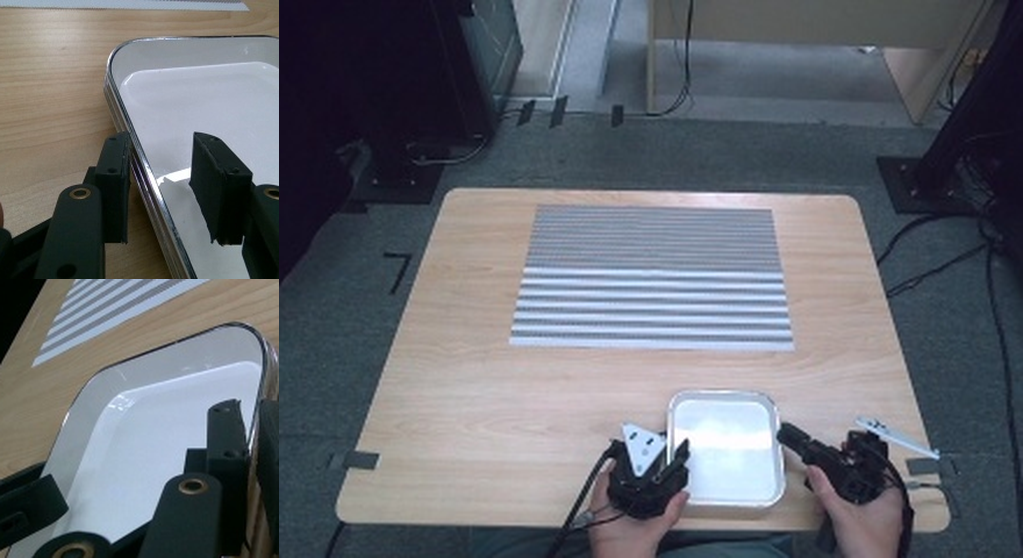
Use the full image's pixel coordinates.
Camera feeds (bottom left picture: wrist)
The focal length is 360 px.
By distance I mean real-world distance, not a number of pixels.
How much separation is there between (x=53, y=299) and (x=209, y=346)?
0.482 meters

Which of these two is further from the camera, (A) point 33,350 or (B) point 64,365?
(A) point 33,350

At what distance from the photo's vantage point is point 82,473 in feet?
0.747

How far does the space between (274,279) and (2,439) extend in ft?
1.178

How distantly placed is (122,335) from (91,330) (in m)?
0.079

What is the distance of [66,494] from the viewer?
0.740 ft

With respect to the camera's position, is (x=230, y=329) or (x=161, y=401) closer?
(x=230, y=329)

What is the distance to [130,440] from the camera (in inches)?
8.34

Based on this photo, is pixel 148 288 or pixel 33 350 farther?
pixel 33 350

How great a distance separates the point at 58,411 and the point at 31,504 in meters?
0.172

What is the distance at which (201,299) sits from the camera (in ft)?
0.781

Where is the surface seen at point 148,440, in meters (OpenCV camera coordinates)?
(0.006, 0.012, 0.199)

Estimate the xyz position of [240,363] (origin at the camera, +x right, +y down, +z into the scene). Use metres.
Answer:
(0.047, -0.026, 0.162)

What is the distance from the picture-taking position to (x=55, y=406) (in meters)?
0.362

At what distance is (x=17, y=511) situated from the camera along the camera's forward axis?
185mm

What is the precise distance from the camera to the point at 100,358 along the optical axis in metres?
0.328

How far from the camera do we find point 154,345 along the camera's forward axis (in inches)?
10.25

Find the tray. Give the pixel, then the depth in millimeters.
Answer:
(149,433), 200 millimeters
